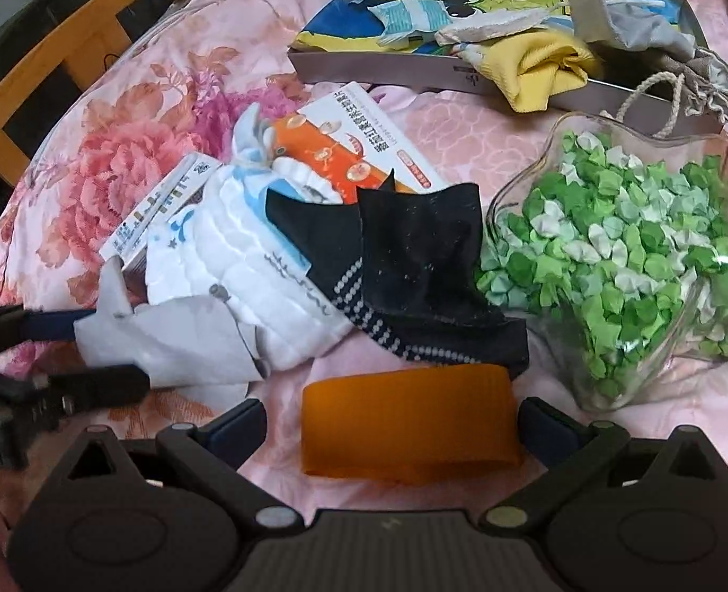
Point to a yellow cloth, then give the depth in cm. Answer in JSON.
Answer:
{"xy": [540, 72], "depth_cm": 19.1}

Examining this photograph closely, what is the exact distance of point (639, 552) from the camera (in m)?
0.037

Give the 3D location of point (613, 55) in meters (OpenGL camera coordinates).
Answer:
(0.151, 0.152, -0.174)

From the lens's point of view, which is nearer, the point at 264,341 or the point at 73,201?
the point at 264,341

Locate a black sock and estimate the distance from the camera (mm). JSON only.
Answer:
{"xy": [418, 279], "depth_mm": 159}

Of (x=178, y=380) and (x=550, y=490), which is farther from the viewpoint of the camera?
(x=178, y=380)

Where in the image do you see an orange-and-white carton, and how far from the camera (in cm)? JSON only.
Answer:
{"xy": [358, 151], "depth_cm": 20.8}

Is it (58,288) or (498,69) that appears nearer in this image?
(498,69)

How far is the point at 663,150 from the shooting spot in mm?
144

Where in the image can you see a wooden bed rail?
[37,65]

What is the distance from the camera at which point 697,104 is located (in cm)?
14.2

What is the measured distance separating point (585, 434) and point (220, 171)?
0.194 meters

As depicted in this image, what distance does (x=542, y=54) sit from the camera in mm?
183

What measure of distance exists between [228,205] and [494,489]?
17.3cm

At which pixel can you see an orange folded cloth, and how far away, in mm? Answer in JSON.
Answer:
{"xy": [408, 423], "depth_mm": 127}

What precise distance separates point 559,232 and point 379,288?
0.267 ft

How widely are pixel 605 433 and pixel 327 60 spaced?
323 millimetres

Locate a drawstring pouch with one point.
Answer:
(706, 78)

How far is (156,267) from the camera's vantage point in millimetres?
200

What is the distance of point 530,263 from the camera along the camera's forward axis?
0.506 ft

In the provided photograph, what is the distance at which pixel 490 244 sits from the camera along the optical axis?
0.164 m

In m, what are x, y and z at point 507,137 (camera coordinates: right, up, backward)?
(0.090, 0.102, -0.225)

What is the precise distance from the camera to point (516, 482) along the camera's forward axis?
0.415 feet
